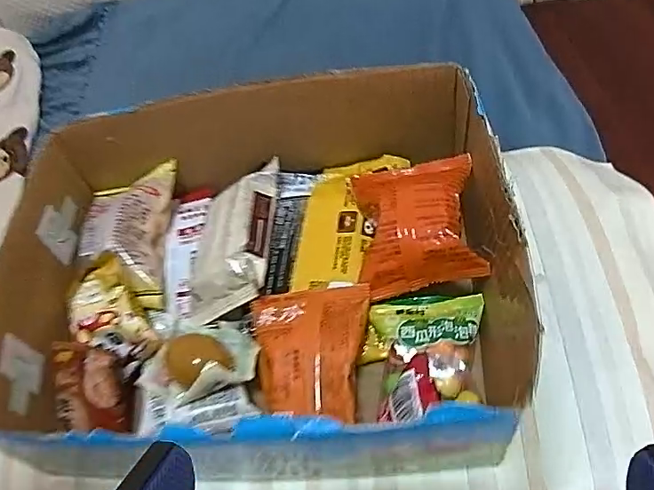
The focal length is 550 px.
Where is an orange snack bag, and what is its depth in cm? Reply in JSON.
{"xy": [419, 248], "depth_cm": 32.3}
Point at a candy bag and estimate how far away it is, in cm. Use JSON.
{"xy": [128, 221], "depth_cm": 36.9}
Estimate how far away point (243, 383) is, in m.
0.336
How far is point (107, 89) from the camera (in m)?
1.103
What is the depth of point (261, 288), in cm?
34.7
